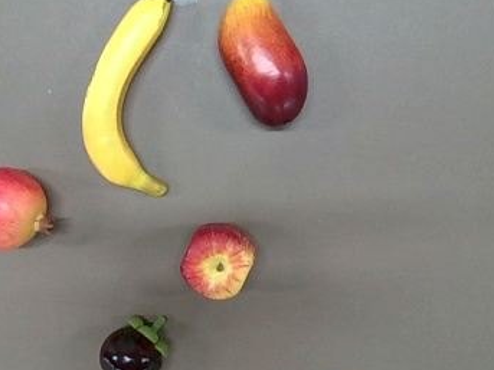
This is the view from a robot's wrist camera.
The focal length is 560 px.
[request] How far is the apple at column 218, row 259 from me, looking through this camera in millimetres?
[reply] Approximately 504 millimeters.
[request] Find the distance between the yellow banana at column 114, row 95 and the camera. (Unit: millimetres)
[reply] Close to 510 millimeters.
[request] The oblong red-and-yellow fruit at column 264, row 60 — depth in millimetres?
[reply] About 478 millimeters from the camera.
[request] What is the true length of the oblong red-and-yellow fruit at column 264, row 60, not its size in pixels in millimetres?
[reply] Maybe 115 millimeters.
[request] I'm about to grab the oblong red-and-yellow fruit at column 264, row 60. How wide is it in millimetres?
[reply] Best guess: 64 millimeters.
